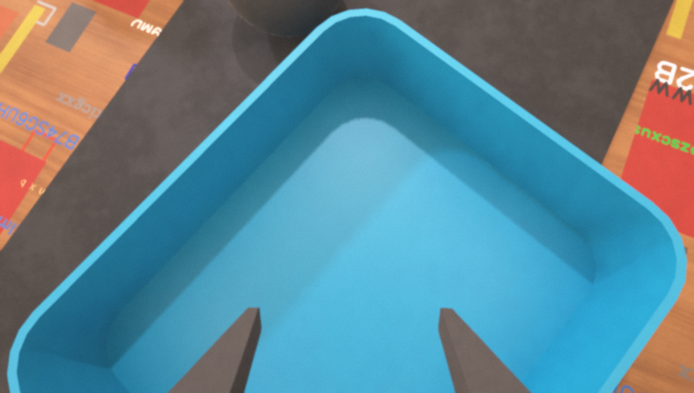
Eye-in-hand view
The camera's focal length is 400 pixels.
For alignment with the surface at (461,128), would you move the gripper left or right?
Should be right.
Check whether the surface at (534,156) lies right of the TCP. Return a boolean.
true
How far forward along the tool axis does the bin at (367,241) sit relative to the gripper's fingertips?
About 8.7 centimeters, forward only.
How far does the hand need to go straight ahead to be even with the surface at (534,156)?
Something like 7.8 centimeters.
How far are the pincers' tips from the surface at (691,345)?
It measures 18.1 centimeters.
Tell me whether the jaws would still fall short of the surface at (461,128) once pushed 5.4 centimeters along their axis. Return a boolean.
true
